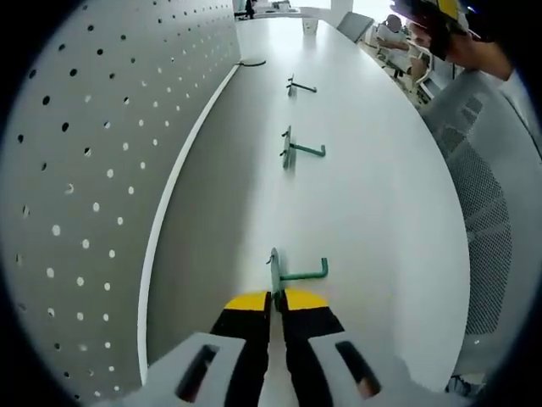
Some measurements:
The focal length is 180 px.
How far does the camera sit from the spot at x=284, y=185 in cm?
Around 15.9 cm.

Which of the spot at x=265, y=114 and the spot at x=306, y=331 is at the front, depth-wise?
The spot at x=306, y=331.

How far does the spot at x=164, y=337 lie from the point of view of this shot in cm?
Around 10.4 cm.

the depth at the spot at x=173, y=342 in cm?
Around 10.3 cm.

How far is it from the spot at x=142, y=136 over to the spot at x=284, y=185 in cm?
Around 13.4 cm.

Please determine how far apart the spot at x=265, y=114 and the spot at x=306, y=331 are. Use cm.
Around 22.1 cm.

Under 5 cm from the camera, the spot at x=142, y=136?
No.

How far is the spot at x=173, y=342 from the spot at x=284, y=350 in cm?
Around 9.5 cm.

